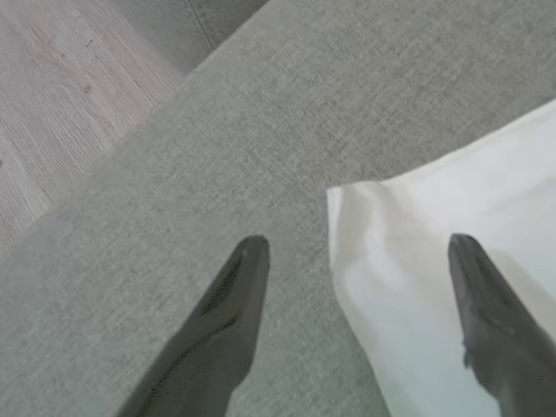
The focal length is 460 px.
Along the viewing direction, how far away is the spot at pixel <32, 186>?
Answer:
The estimated depth of the spot at pixel <32, 186> from the camera is 0.665m.
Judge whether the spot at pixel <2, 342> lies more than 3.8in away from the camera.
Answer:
yes
